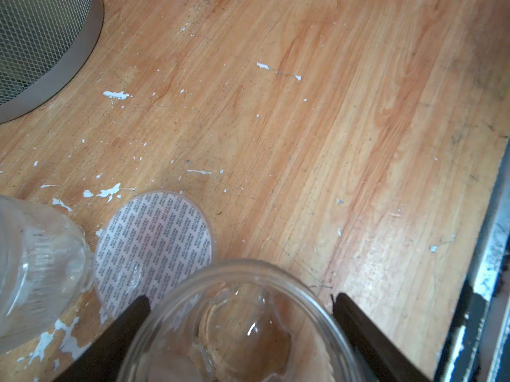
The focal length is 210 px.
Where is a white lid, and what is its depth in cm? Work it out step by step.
Pixel: (156, 244)
Opposite edges: (96, 288), (198, 209)
Size in the image = sqrt((198 - 96)^2 + (288 - 209)^2) = 129 px
Actual size: about 8.6 cm
Distance from the camera = focal length * actual size / size in the image = 210 * 8.6 / 129 = 14.0 cm
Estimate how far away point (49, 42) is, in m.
0.189
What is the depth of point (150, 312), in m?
0.093
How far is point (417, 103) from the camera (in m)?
0.161
